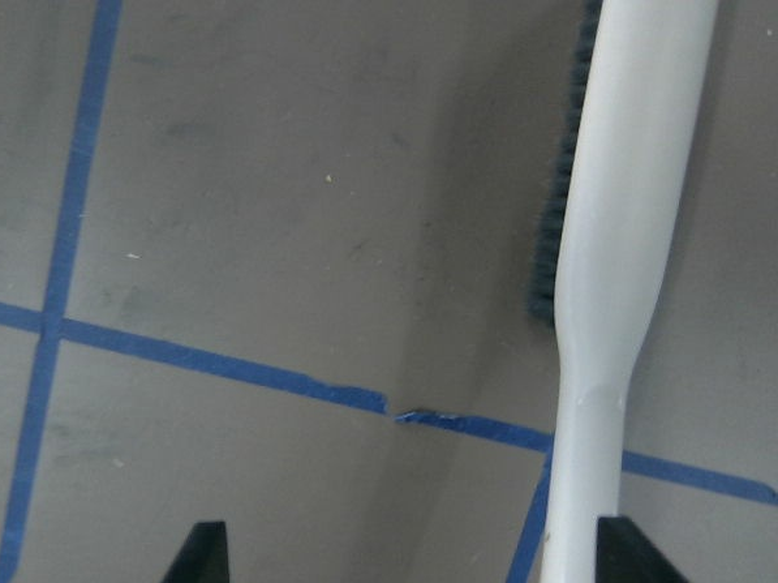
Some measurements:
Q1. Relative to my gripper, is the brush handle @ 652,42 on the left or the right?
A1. right

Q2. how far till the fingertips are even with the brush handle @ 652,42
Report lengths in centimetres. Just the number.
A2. 6.2

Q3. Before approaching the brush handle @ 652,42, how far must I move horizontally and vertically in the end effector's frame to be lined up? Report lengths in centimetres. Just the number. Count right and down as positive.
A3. 8.6, -14.5

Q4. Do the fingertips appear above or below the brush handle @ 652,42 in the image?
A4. below

